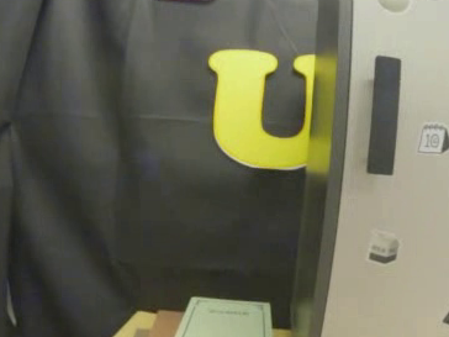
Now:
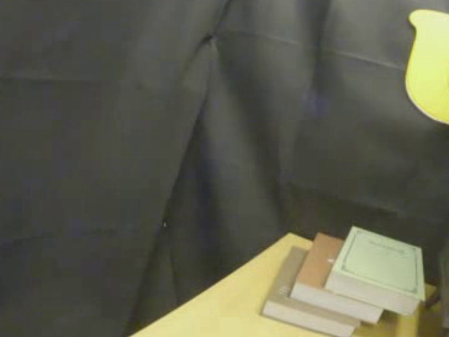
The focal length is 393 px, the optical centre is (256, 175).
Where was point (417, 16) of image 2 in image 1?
[217, 58]
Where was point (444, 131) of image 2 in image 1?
[263, 176]
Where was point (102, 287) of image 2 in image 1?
out of view
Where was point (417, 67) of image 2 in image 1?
[224, 114]
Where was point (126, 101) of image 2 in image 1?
out of view
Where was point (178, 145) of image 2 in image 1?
[0, 242]
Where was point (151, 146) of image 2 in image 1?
out of view
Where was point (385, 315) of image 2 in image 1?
out of view
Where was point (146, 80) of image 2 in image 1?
out of view
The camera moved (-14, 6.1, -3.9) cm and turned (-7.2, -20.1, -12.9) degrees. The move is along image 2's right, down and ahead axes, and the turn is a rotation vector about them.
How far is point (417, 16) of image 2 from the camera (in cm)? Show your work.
Match in image 1: (217, 58)
Lens distortion: too large to triangulate
Estimated depth ≈ 103.5 cm
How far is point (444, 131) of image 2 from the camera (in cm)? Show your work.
Match in image 1: (263, 176)
Lens distortion: too large to triangulate
Estimated depth ≈ 104.5 cm
